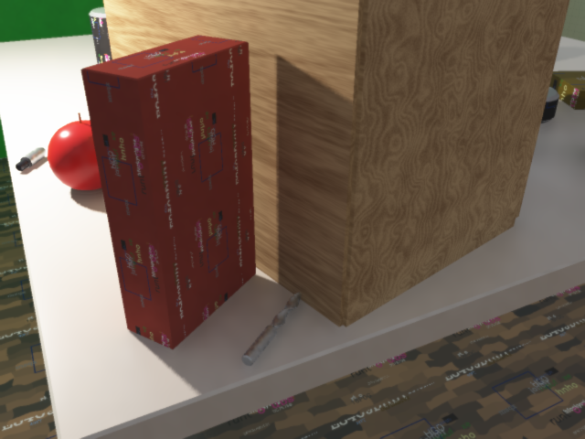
What distance is there between the drill bit seen at (270, 331) and the box seen at (175, 178)? No need to be exact.
Approx. 12 centimeters.
The box seen at (175, 178) length? No need to be exact.
Approx. 18 centimeters.
When you look at this photo, can you tell me which of the two, the drill bit seen at (270, 331) or the plug seen at (30, 158), is positioned farther away from the camera that took it?
The plug.
